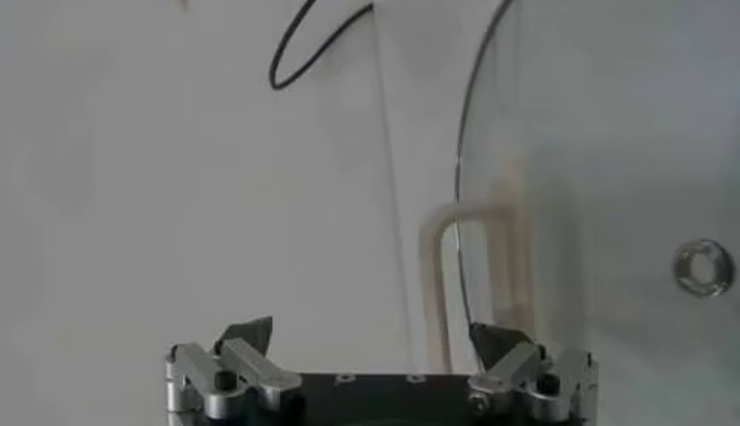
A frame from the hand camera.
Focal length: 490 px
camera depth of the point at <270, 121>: 0.58 m.
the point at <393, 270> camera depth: 0.59 m.
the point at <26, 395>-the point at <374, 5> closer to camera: The point at <26, 395>.
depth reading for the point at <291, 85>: 0.59 m.
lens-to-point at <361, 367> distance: 0.57 m.
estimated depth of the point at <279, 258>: 0.56 m.
